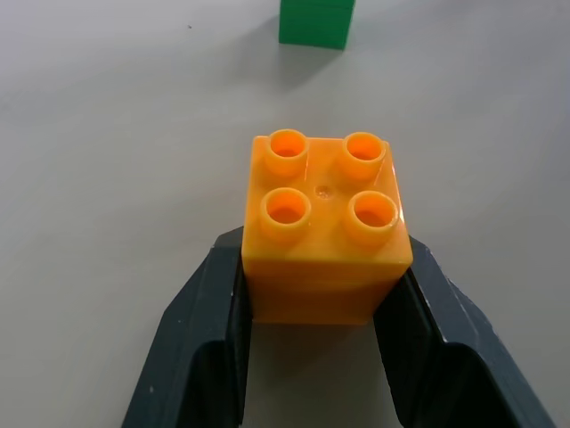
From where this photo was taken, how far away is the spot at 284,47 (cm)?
approx. 16.5cm
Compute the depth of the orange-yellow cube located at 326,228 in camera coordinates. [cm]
approx. 7.1cm
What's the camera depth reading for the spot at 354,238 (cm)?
approx. 6.8cm
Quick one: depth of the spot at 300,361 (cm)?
approx. 8.0cm
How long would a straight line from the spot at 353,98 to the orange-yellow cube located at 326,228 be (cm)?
approx. 9.2cm
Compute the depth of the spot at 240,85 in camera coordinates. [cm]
approx. 15.1cm
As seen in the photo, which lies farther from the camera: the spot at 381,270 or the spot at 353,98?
the spot at 353,98
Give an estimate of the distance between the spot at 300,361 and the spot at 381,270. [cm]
approx. 3.0cm
